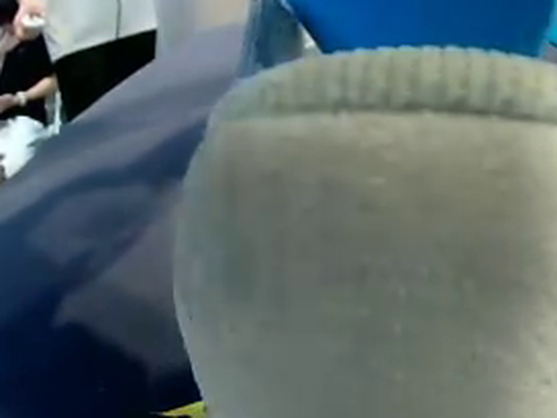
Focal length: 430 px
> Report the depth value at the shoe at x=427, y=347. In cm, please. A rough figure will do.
4
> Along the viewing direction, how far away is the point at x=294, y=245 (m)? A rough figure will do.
0.05
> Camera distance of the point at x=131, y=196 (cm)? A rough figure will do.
29
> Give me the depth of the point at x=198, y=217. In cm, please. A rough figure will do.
6
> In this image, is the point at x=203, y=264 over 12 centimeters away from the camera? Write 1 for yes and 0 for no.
0
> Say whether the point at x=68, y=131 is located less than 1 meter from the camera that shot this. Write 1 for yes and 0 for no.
1
